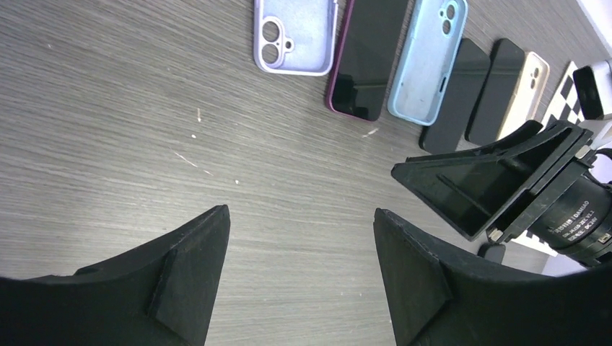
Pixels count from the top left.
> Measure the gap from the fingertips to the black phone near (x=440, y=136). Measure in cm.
Close to 31.9cm.
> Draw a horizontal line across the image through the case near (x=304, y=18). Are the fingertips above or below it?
In the image, the fingertips are below the case near (x=304, y=18).
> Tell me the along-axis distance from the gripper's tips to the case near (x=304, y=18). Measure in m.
Around 0.200m to go.
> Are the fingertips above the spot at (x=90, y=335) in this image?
Yes.
